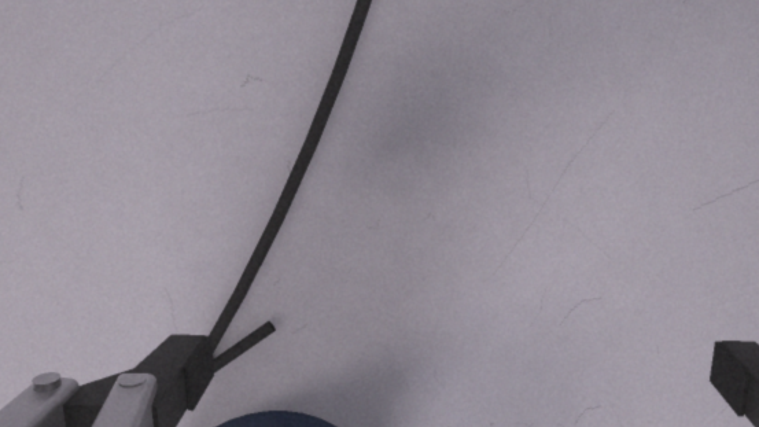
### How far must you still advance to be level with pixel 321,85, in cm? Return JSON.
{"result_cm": 5.6}

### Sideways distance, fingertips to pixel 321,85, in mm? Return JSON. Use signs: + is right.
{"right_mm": -36}

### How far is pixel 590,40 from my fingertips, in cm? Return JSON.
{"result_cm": 10.3}

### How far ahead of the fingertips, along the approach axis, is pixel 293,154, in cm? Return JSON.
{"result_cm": 5.6}

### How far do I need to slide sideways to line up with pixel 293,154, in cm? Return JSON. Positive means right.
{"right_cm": -4.4}

